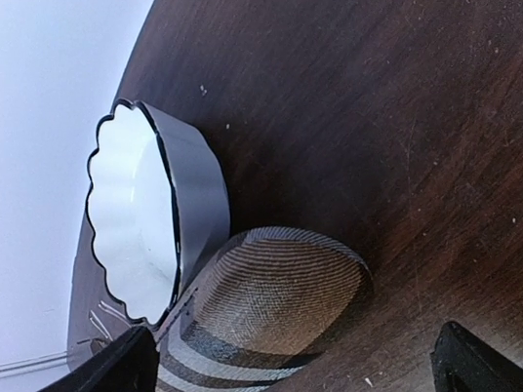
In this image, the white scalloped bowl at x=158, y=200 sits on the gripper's left.
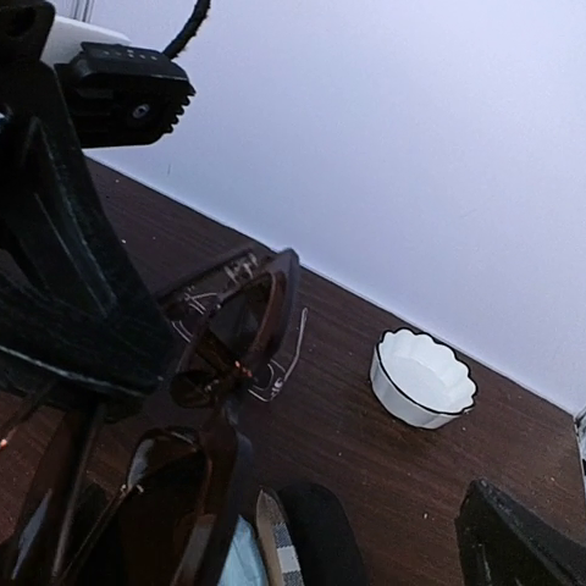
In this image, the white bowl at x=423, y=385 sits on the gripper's right.
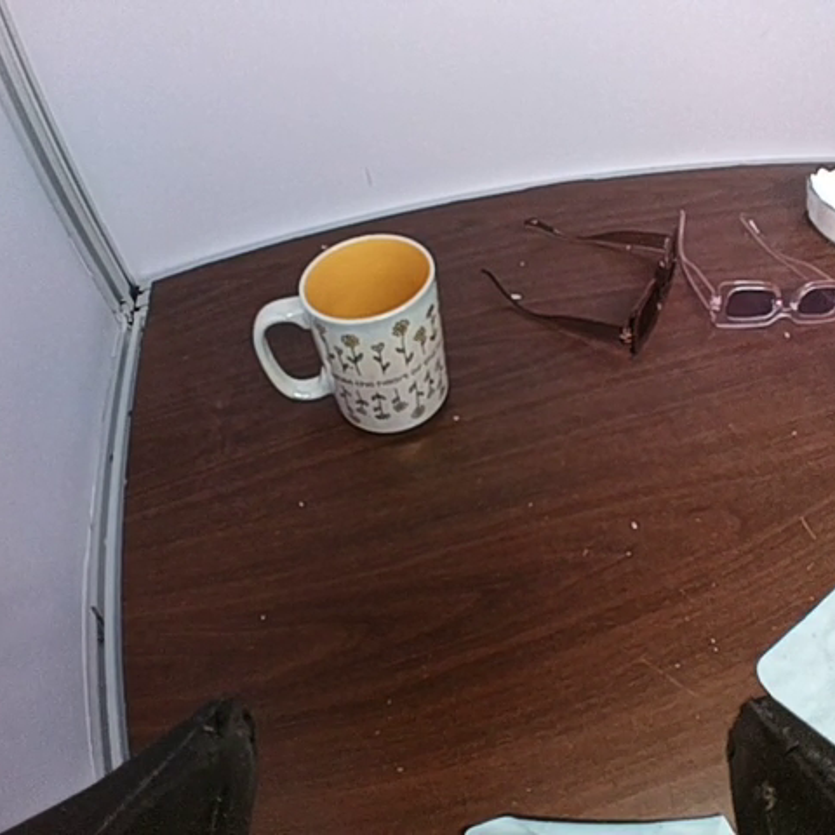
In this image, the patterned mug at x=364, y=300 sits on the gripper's left.
